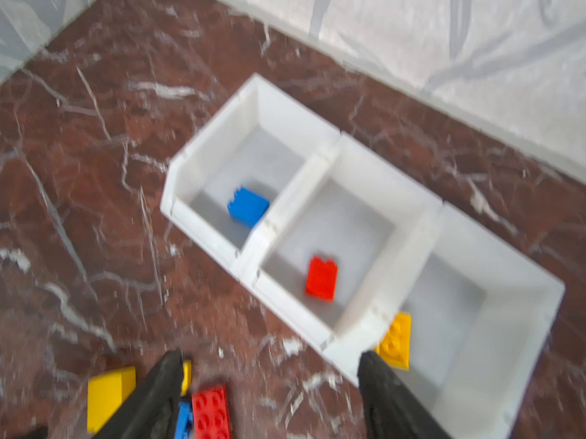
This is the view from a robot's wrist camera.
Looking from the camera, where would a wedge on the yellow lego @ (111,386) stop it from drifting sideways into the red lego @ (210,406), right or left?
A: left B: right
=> B
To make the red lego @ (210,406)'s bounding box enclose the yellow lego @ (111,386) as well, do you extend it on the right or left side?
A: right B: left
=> B
